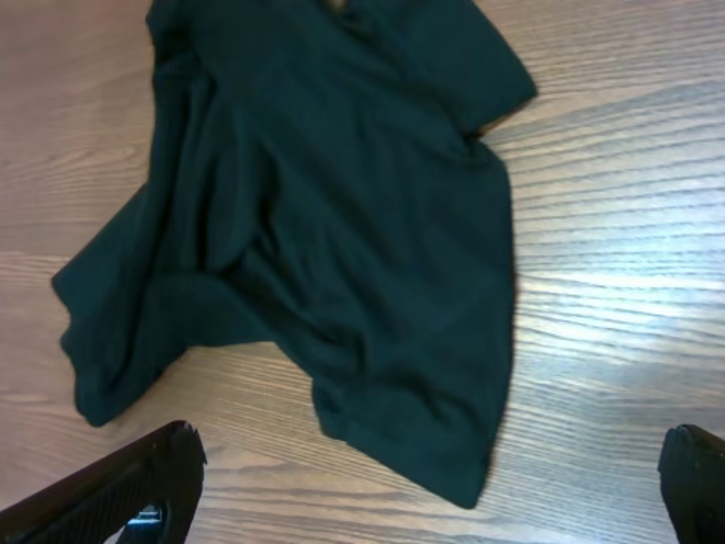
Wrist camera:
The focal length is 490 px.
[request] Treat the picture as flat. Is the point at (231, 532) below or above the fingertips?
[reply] Below
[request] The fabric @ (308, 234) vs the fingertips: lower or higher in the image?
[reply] Higher
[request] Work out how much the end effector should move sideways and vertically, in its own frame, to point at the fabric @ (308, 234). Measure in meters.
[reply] Left 0.101 metres and down 0.068 metres
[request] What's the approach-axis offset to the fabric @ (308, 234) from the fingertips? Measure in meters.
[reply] 0.301 metres
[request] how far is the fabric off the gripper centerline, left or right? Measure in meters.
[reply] Left 0.101 metres
